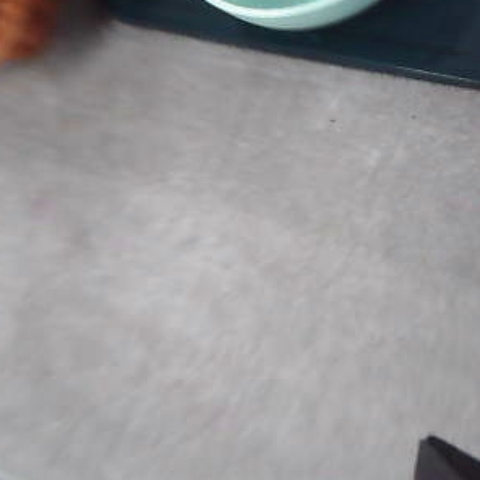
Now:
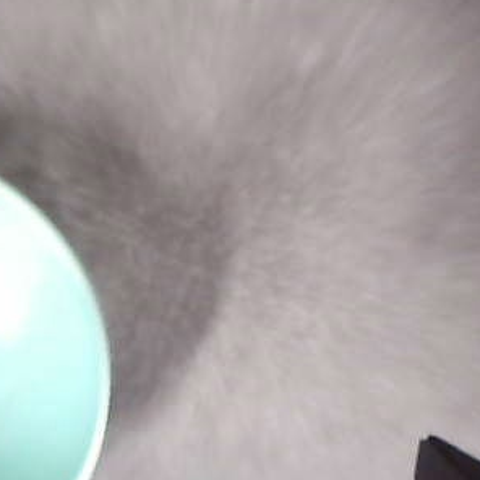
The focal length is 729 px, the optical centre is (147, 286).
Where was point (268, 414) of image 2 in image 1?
[353, 406]
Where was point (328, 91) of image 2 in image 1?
[386, 177]
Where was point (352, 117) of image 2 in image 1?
[404, 193]
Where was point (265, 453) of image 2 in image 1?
[351, 436]
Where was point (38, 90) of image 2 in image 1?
[195, 189]
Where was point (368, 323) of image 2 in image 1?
[424, 337]
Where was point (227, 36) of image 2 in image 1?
[317, 146]
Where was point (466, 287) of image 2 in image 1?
out of view
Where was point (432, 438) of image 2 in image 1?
on the gripper
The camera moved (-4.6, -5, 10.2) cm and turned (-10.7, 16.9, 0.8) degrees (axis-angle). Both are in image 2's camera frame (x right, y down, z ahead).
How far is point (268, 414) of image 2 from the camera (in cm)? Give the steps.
In image 1: (353, 406)
Lens distortion: small
Without the rotation = (353, 406) rotated by (10.7, -16.9, -0.8) degrees = (132, 265)
Parallax in y = 265 - 414 = -149 px
Pixels from centre = 265 - 286 = -21 px
Depth = (focal length * move down - pixels from centre * move ahead) / parallax = (729 * (-5) - (-21) * 10.2) / (-149) = (-3645 - (-214.2)) / (-149) = -3430.8 / (-149) = 23.0 cm
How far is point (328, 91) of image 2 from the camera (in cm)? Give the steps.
In image 1: (386, 177)
Lens distortion: small
Without the rotation = (386, 177) rotated by (10.7, -16.9, -0.8) degrees = (165, 39)
Parallax in x = 165 - 328 = -163 px
Pixels from centre = 165 - 147 = 18 px
Depth = (focal length * move right - pixels from centre * move ahead) / parallax = (729 * (-4.6) - 18 * 10.2) / (-163) = (-3353.4 - 183.6) / (-163) = -3537 / (-163) = 21.7 cm
